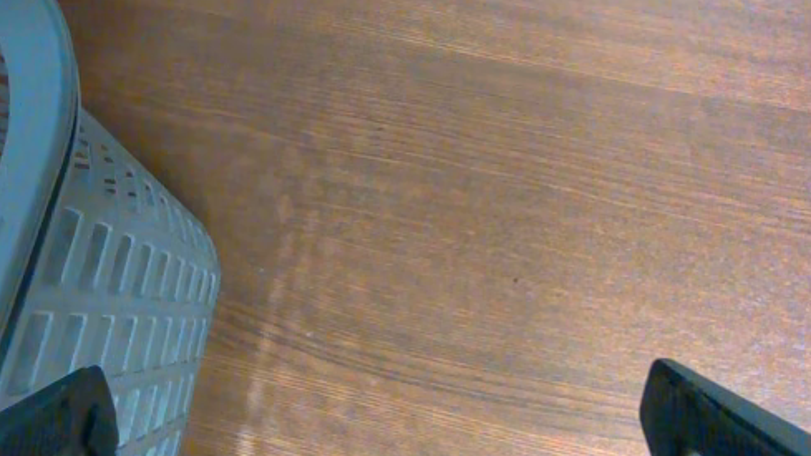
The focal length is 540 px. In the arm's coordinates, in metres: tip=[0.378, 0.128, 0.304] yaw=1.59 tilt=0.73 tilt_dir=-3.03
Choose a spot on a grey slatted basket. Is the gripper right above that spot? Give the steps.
Grey slatted basket: at (35, 274)
Where the gripper would land: (416, 364)
Error right in the picture ≈ -0.103 m
Error up in the picture ≈ 0.028 m
Picture right, in the arm's axes = (cos(yaw), sin(yaw)) = (cos(1.59), sin(1.59)) = (-0.019, 1.000)
Picture up, in the arm's axes = (-sin(yaw), cos(yaw)) = (-1.000, -0.019)
Move = error right × picture right + error up × picture up = -0.103 × (-0.019, 1.000) + 0.028 × (-1.000, -0.019) = (-0.026, -0.104) m
Goal = tip + move = (0.378, 0.128) + (-0.026, -0.104) = (0.352, 0.024) m
Distance to move = √((-0.026)² + (-0.104)²) = 0.107 m
Lined up (within 0.02 m)? 0.107 ≥ 0.02, so no
